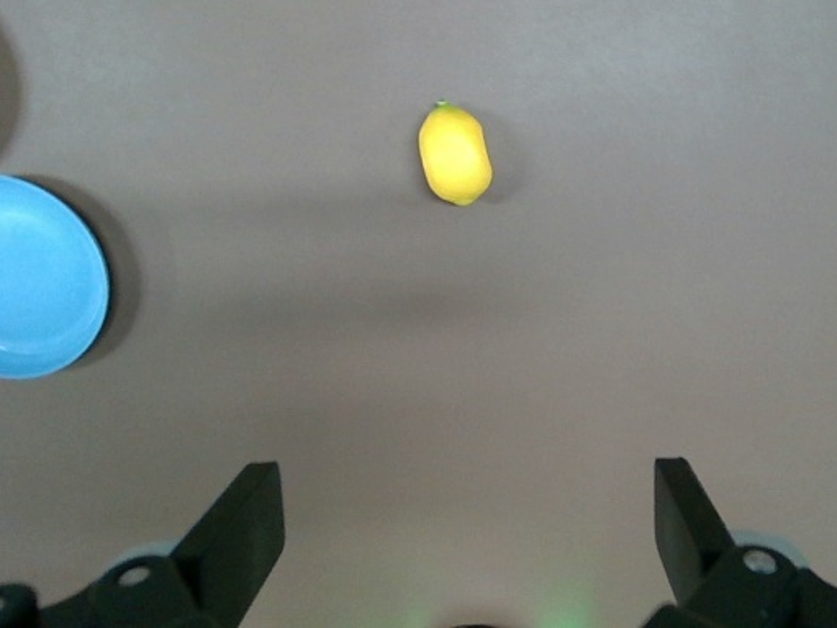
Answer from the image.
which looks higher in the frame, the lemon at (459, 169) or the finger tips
In the frame, the lemon at (459, 169) appears higher than the finger tips.
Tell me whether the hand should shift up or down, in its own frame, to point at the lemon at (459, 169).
Go up.
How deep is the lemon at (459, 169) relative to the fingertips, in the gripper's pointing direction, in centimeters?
37.9 cm ahead.
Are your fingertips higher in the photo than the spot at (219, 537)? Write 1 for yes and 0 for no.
1.
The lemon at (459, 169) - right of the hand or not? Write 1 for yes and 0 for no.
0
